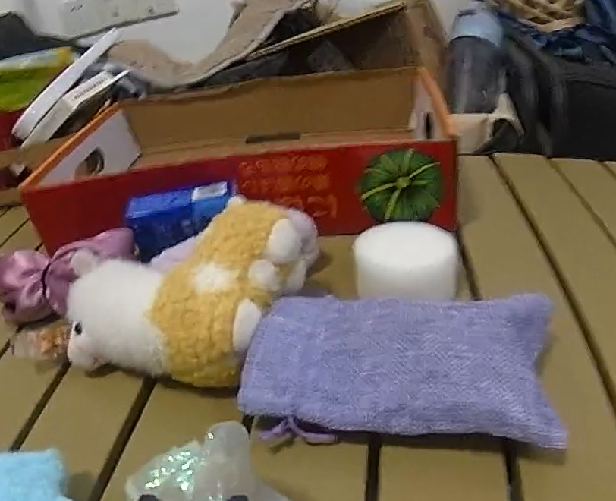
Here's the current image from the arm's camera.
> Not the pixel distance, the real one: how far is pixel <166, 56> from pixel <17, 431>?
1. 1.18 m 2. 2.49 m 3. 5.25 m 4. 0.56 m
4
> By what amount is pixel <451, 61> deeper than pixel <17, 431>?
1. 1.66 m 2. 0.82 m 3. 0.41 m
3
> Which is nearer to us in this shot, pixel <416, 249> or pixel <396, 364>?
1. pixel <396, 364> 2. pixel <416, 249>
1
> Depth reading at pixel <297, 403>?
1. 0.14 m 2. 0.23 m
2
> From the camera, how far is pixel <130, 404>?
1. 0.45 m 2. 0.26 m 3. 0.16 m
2
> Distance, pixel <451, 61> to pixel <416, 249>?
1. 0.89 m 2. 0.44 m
2
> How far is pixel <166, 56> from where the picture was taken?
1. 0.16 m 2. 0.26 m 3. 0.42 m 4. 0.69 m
4
